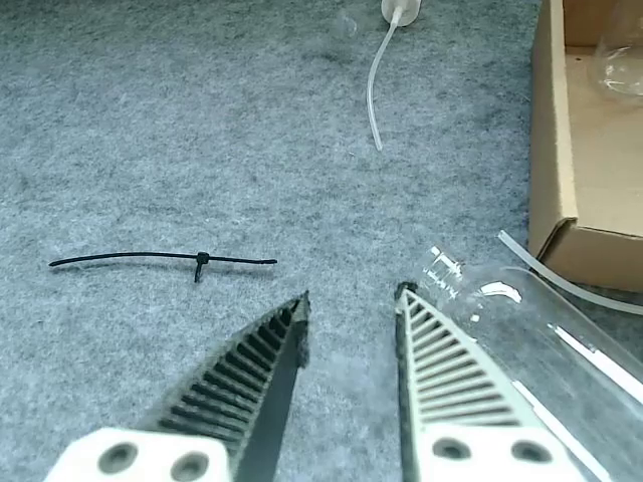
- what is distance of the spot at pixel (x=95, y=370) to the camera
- 0.188 metres.
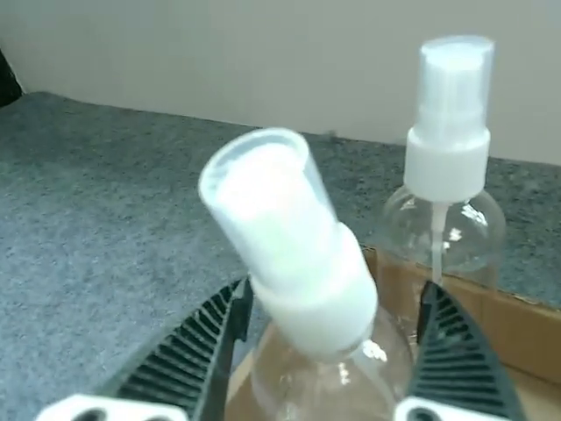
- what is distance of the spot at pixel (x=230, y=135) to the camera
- 0.388 metres.
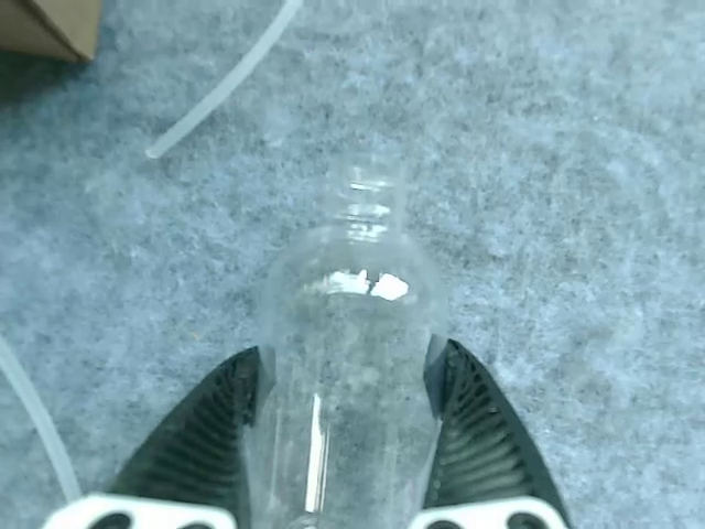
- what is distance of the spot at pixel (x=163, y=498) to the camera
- 0.080 metres.
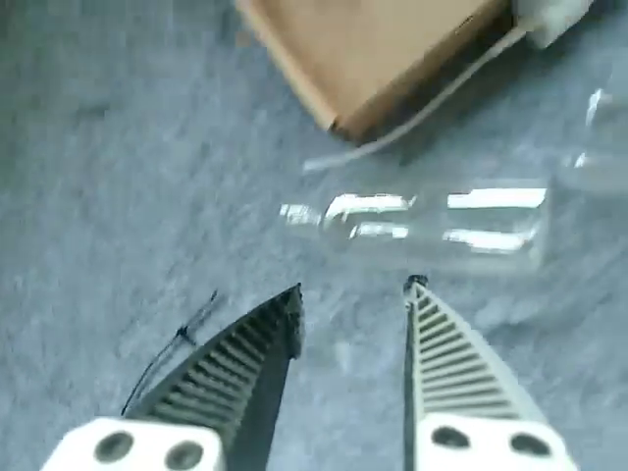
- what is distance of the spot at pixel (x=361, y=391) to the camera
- 0.231 metres.
